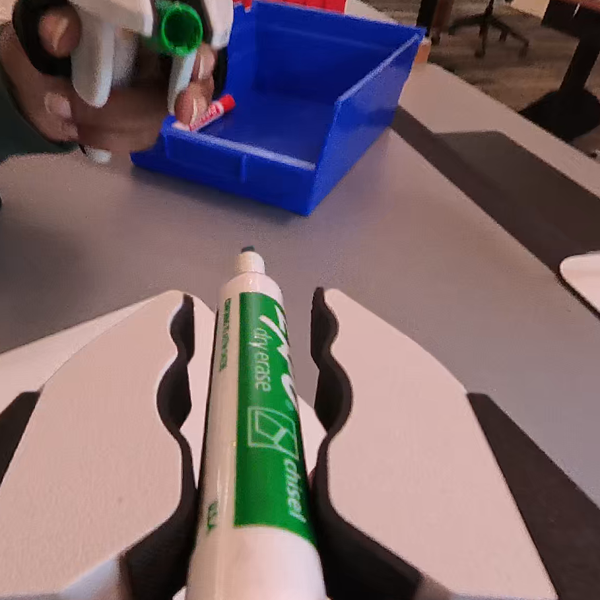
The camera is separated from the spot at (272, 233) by 17.4 in.
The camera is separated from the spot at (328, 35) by 25.3 in.
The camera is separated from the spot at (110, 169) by 19.6 in.
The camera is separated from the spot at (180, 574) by 2.9 in.
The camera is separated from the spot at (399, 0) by 190.4 in.
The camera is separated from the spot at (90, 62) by 8.7 in.
